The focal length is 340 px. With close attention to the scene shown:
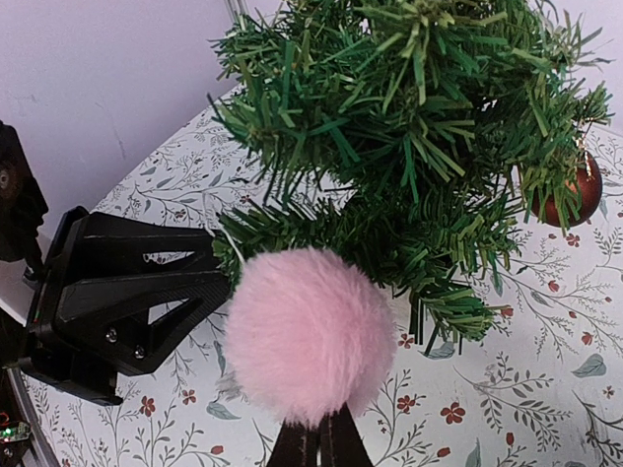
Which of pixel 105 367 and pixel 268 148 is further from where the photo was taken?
pixel 105 367

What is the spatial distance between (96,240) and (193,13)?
0.605m

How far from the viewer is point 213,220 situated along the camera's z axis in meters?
0.383

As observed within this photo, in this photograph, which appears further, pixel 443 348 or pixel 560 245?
pixel 560 245

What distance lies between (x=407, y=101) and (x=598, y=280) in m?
0.289

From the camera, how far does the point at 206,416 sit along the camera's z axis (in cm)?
23.9

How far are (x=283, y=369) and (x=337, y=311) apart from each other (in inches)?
0.74

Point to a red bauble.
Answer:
(588, 191)

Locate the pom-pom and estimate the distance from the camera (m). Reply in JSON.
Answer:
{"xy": [308, 331], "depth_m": 0.075}

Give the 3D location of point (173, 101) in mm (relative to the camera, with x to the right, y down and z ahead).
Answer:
(-275, -260, 594)

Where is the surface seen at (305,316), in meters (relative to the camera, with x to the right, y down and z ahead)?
(-0.001, 0.019, 0.076)

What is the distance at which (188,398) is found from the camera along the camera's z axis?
25.1 cm

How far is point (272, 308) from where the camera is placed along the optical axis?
7.8 centimetres

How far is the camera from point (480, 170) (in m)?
0.097

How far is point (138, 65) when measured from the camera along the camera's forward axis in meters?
0.502

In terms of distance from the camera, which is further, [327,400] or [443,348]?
[443,348]

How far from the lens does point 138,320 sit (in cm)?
15.1

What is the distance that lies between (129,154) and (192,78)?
200 mm

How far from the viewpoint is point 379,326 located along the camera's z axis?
0.086 metres
